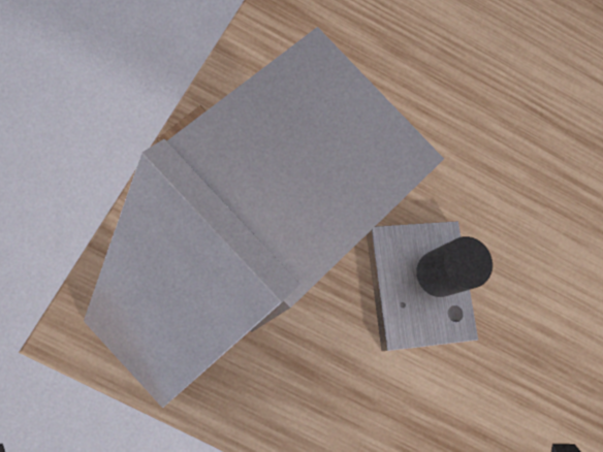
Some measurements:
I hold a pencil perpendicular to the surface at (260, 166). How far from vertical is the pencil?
Roughly 0°.
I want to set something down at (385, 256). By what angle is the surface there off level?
Roughly 0°.
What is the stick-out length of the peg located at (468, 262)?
Roughly 5.3 centimeters.
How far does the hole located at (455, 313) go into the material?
Roughly 1.3 centimeters.
